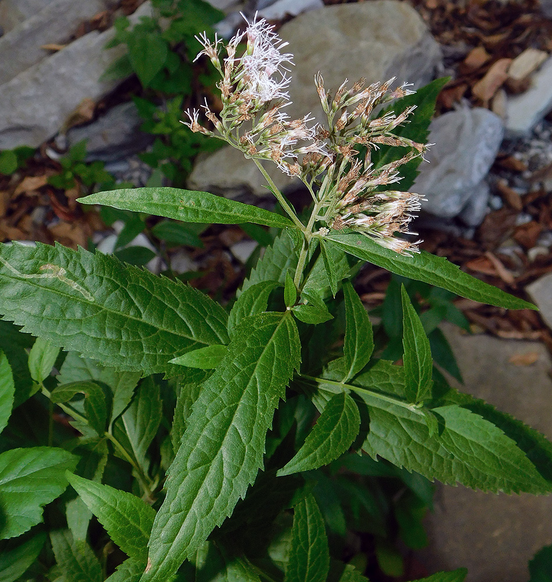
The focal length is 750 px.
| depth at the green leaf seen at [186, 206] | 218 millimetres |
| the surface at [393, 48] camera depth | 532 millimetres |
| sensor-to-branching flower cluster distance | 230 millimetres |
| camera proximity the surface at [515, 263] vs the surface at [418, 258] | The surface at [418, 258] |
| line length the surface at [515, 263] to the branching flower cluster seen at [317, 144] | 385 millimetres |
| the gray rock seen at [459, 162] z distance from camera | 537 millimetres |
